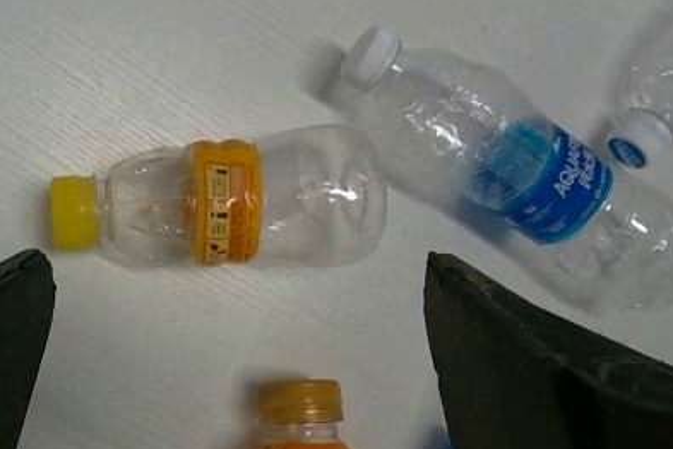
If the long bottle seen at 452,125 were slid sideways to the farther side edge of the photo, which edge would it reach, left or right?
left

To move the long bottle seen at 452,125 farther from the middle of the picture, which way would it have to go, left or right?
right

